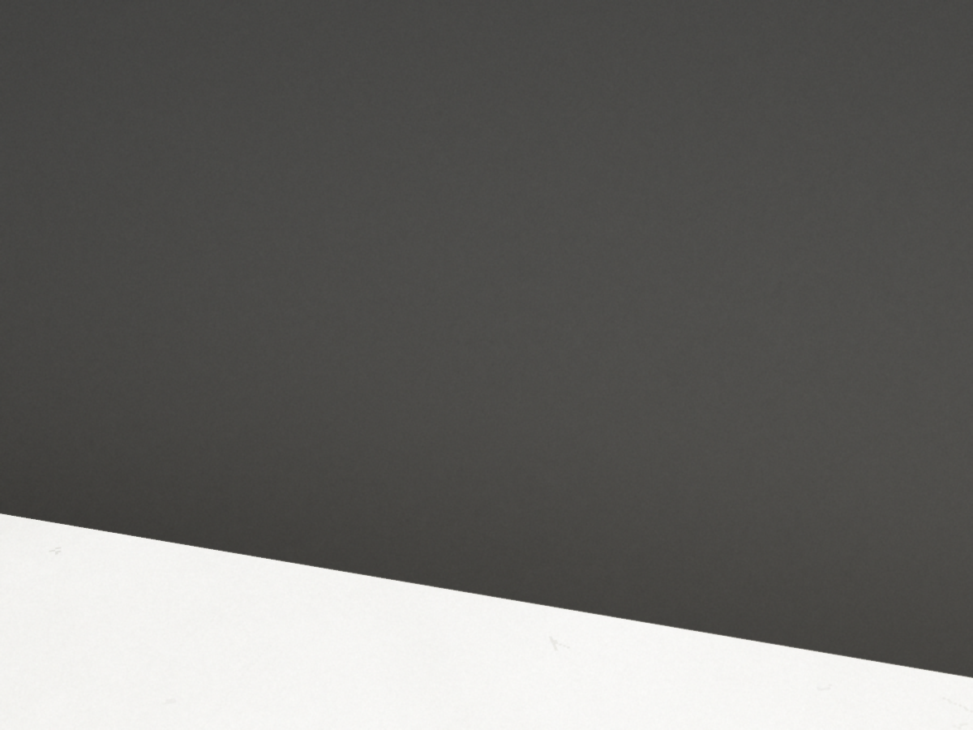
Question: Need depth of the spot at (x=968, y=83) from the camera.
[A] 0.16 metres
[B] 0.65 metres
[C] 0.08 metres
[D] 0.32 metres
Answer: [A] 0.16 metres

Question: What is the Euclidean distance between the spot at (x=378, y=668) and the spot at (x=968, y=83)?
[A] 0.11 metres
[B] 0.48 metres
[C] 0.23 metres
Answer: [A] 0.11 metres

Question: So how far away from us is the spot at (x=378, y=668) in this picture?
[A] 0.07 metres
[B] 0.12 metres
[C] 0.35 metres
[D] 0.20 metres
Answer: [D] 0.20 metres

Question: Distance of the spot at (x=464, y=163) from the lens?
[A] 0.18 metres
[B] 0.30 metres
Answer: [A] 0.18 metres

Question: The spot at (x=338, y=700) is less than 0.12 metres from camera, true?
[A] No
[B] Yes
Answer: [A] No

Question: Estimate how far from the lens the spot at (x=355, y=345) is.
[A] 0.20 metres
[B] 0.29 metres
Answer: [A] 0.20 metres

